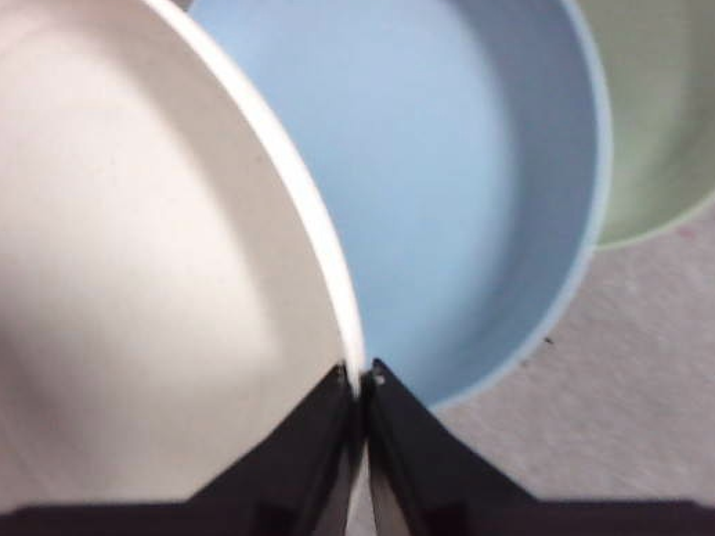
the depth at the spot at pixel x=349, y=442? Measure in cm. Looks like 12 cm.
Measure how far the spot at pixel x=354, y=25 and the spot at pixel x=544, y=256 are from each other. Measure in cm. ~12 cm
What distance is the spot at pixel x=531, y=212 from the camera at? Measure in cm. 22 cm, roughly.
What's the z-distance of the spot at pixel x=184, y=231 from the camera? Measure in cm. Roughly 15 cm from the viewpoint.
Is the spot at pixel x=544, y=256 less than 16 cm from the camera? No.
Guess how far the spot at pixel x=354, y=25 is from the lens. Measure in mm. Depth: 258 mm.
